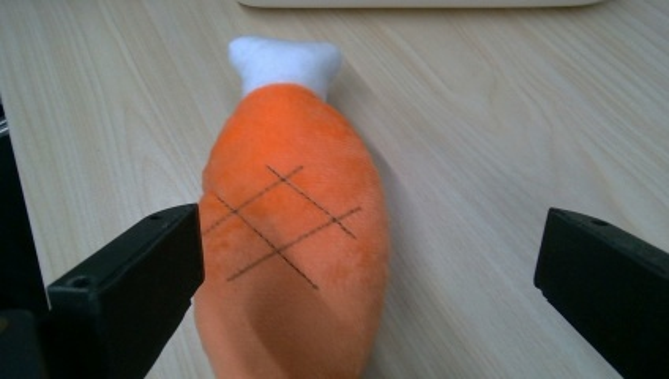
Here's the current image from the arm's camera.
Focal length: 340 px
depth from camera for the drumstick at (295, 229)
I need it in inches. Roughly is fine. Roughly 5 inches.
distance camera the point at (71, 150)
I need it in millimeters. Roughly 197 millimeters.
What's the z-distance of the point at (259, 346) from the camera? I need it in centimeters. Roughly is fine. Roughly 11 centimeters.
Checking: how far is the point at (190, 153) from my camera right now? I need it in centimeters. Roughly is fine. Roughly 19 centimeters.
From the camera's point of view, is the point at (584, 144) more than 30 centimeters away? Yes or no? No.
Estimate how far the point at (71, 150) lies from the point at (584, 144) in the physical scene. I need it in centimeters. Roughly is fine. Roughly 28 centimeters.
